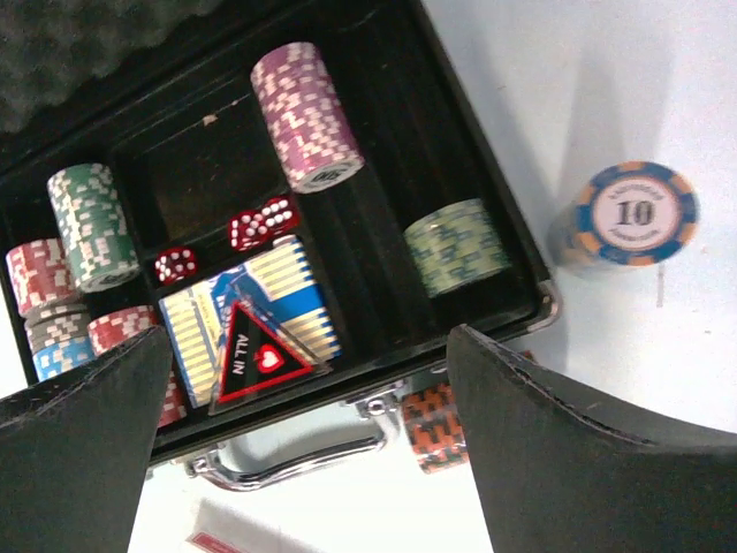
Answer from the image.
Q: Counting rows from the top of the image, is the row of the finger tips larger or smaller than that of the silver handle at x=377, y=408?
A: Smaller
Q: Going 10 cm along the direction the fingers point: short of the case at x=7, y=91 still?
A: Yes
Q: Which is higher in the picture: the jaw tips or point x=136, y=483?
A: The jaw tips
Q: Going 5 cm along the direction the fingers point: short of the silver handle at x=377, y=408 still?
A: No
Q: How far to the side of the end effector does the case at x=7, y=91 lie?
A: 0.173 m to the left
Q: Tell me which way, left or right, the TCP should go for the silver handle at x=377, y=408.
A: Right
